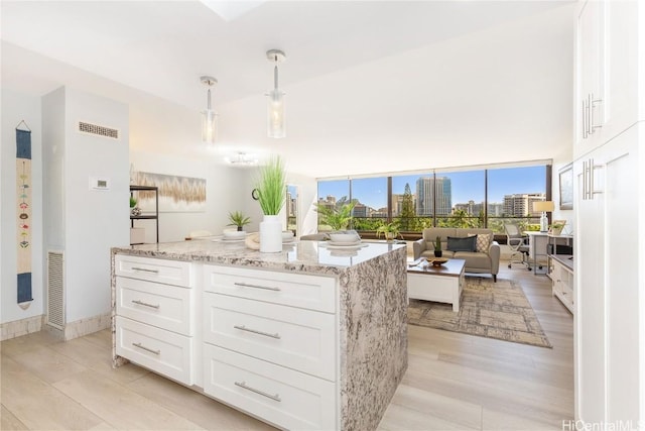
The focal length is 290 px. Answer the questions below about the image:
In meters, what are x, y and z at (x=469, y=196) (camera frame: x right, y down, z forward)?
(4.05, -0.53, 8.10)

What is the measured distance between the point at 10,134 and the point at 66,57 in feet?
4.55

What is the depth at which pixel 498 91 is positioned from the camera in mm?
3102

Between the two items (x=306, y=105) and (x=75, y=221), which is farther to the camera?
(x=306, y=105)

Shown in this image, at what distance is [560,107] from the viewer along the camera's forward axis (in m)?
3.58

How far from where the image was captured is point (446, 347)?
2465 millimetres

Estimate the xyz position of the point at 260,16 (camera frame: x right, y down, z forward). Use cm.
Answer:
(-36, -114, 168)

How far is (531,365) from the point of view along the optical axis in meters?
2.14

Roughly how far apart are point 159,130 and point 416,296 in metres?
4.34

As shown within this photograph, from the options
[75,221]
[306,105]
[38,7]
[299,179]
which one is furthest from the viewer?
[299,179]

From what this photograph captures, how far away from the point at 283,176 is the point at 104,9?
4.39 ft

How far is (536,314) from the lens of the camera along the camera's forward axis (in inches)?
127

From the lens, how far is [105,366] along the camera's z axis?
218 centimetres

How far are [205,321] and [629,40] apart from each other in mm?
2053

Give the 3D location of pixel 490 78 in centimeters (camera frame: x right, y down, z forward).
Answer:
(160, -131, 279)

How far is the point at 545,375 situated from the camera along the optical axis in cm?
201

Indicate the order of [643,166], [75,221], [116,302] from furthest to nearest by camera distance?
[75,221] > [116,302] > [643,166]

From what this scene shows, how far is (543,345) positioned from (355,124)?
3.37 metres

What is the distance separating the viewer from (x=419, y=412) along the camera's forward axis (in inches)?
65.3

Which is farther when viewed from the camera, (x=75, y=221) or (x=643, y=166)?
(x=75, y=221)

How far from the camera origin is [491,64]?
2.53 metres

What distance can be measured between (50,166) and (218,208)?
486cm

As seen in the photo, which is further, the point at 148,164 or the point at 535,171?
the point at 535,171
